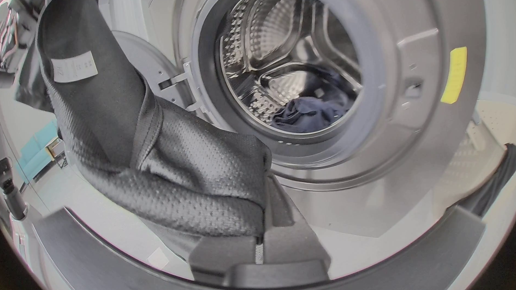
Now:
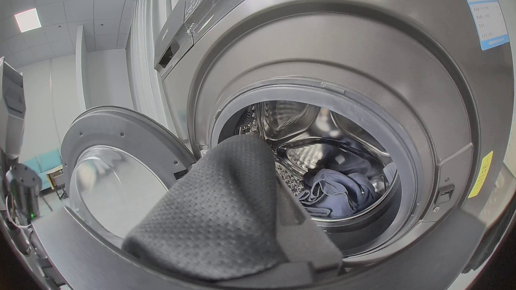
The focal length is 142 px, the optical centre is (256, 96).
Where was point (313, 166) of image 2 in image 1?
[293, 98]
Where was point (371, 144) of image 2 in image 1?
[348, 74]
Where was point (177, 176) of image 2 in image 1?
[161, 87]
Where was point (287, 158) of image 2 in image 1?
[270, 90]
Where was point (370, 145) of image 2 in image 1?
[347, 75]
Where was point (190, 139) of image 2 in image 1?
[173, 55]
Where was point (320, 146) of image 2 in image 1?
[300, 75]
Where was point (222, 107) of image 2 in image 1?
[202, 5]
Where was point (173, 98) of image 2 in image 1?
[159, 16]
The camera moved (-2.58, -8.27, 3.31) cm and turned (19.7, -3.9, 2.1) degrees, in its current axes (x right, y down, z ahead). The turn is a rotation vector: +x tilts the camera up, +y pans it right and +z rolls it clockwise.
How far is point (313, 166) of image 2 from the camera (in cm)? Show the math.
Match in image 1: (293, 98)
Lens distortion: too large to triangulate
Depth ≈ 48.9 cm
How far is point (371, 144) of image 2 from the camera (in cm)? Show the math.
Match in image 1: (348, 74)
Lens distortion: too large to triangulate
Depth ≈ 33.1 cm
